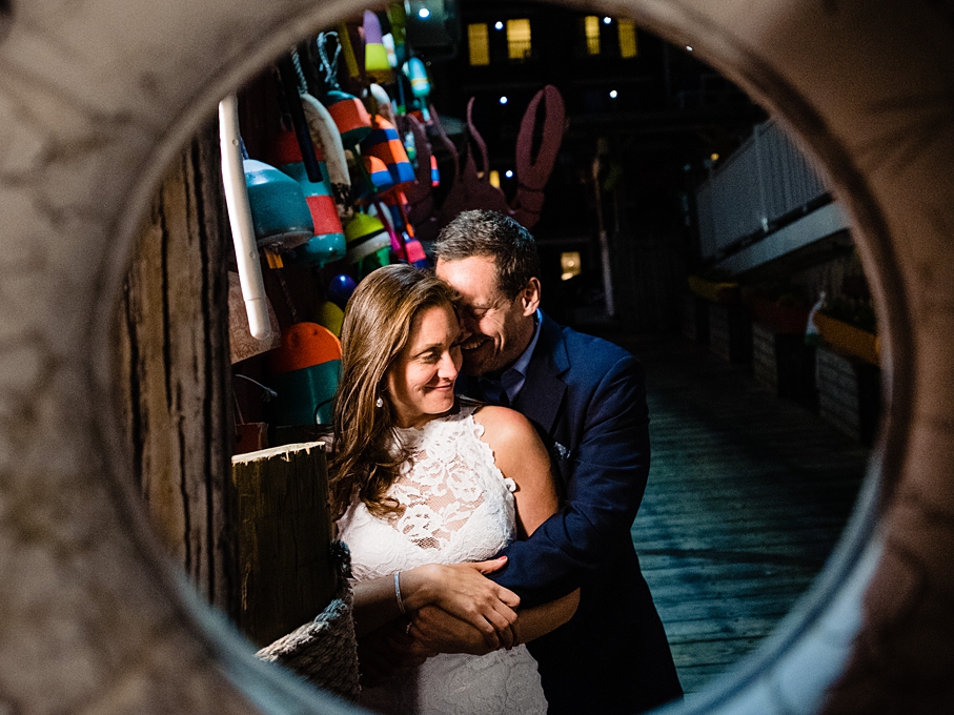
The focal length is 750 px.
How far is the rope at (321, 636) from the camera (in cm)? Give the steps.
Edges: (338, 540), (338, 695)
Actual size ≈ 21.5 cm
Size in the image = 695 − 540 = 155 px
Distance from the camera = focal length × actual size / size in the image = 750 × 21.5 / 155 = 104.0 cm
